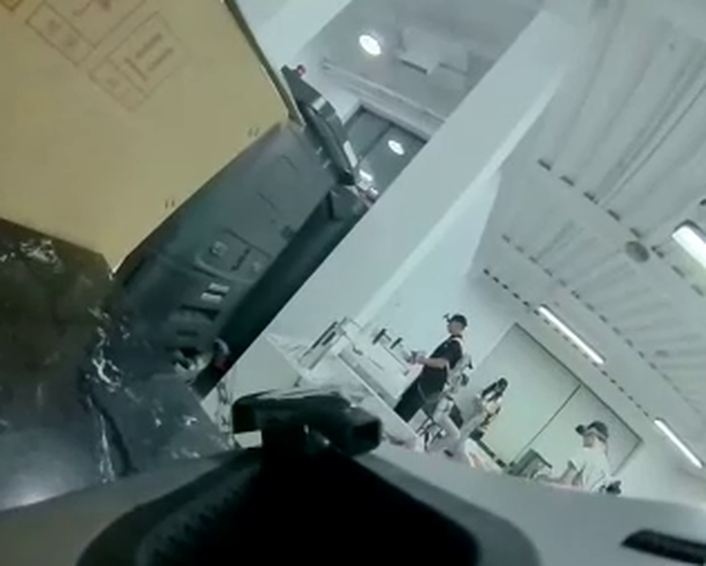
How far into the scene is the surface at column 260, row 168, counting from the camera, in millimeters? 824 millimeters
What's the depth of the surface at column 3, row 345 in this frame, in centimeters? 12.4 centimeters
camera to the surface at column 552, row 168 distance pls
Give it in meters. 2.706 meters
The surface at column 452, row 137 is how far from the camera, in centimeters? 125.7 centimeters
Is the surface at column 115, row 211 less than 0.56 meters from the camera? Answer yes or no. Yes
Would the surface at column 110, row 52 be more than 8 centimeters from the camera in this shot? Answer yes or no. Yes
